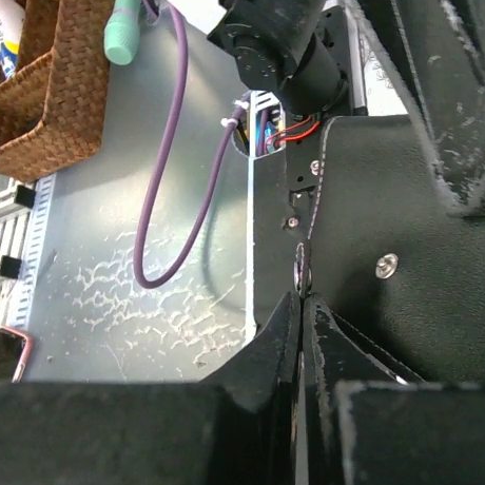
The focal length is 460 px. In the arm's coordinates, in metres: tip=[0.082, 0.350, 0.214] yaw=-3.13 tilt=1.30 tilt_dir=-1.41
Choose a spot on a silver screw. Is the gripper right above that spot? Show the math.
Silver screw: pixel (385, 268)
Spot straight below the gripper: (448, 367)
Error right in the picture: about 0.027 m (measured in the arm's xy plane; from this camera angle, the point appears left of the landing spot)
Error up in the picture: about 0.008 m
Picture right, in the arm's axes = (cos(yaw), sin(yaw)) = (cos(-3.13), sin(-3.13)) = (-1.000, -0.012)
Picture up, in the arm's axes = (-sin(yaw), cos(yaw)) = (0.012, -1.000)
Move = error right * picture right + error up * picture up = 0.027 * (-1.000, -0.012) + 0.008 * (0.012, -1.000) = (-0.027, -0.008) m
New position = tip + move = (0.082, 0.350) + (-0.027, -0.008) = (0.055, 0.342) m
Length of the move = sqrt((-0.027)^2 + (-0.008)^2) = 0.028 m
Lined up (within 0.02 m)? 0.028 >= 0.02, so no
